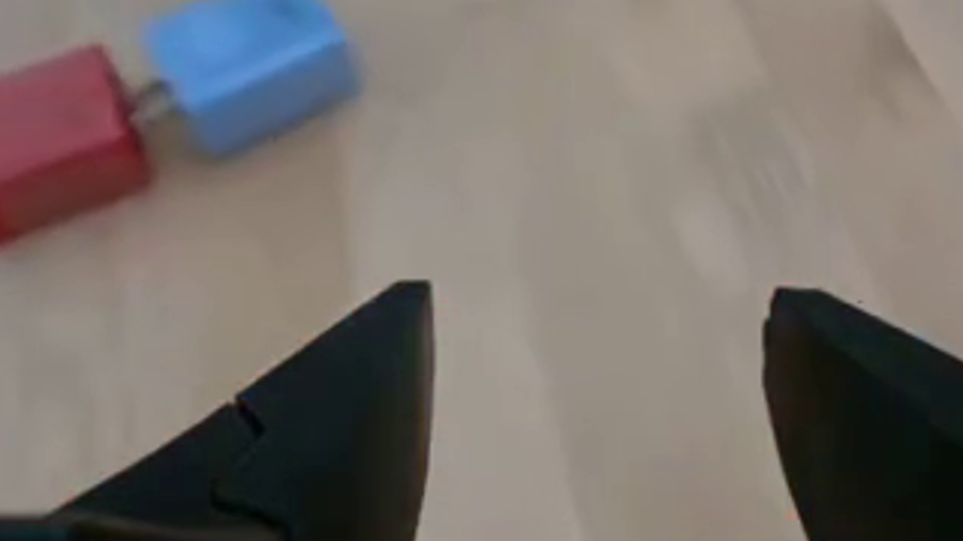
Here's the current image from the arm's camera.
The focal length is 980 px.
Question: If the image were rotated 180 degrees in its own plane, which side of the cube at pixel (251,58) would the red block at pixel (37,145) be on, right or left?
a: right
b: left
Answer: a

Question: Should a rope on the cube at pixel (251,58) be pulled rightwards to centre it in the frame?
a: yes
b: no
Answer: a

Question: Would a small move of the gripper to the camera's left take it farther from the red block at pixel (37,145)?
a: no
b: yes
Answer: a

